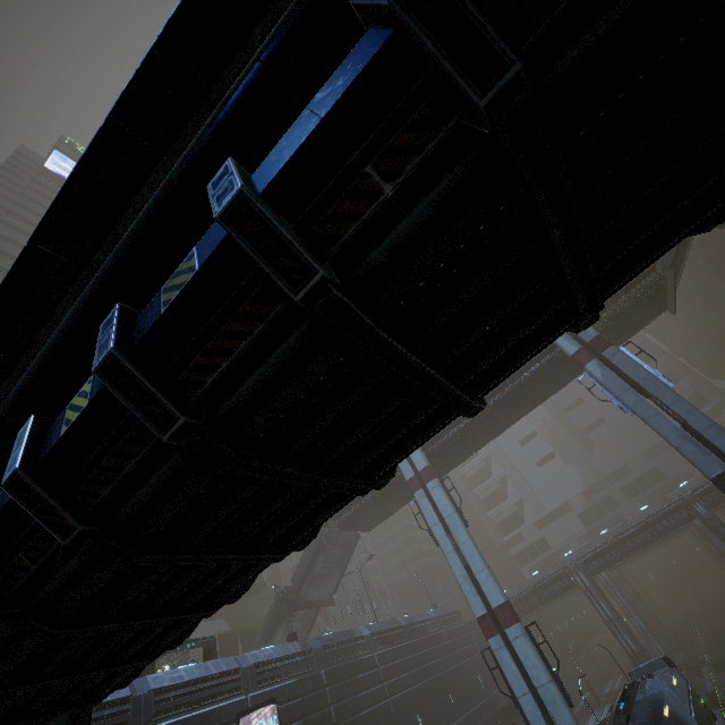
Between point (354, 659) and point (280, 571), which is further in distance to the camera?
point (280, 571)

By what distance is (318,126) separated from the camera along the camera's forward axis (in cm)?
198

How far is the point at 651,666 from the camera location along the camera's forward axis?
2141 cm

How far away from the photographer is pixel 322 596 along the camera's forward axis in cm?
3266

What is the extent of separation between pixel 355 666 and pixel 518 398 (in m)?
22.8

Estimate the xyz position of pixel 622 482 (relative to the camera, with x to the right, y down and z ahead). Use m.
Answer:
(51.77, 23.80, 72.19)

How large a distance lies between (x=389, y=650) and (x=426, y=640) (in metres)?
6.22

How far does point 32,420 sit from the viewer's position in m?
2.97

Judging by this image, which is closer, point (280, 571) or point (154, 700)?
point (154, 700)

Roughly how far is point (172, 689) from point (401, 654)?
19.5m

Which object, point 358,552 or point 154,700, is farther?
point 358,552

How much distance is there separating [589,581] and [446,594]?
3950cm

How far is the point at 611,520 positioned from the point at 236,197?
297 feet

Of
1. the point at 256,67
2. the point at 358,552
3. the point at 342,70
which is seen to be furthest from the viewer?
the point at 358,552

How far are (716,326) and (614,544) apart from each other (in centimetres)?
4926

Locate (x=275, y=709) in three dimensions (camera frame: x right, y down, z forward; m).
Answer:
(-4.81, 19.26, 20.11)

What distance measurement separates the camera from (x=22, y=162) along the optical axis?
63594 mm

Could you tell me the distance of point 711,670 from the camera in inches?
1494

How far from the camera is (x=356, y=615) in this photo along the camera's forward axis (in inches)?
1924

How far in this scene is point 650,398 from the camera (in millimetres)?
19609

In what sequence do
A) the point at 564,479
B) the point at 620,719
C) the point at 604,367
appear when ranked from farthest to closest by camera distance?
the point at 564,479 > the point at 604,367 > the point at 620,719

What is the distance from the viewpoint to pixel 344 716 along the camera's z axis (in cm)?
2319

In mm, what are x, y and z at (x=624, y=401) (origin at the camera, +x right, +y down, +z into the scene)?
(14785, 2203, 20438)
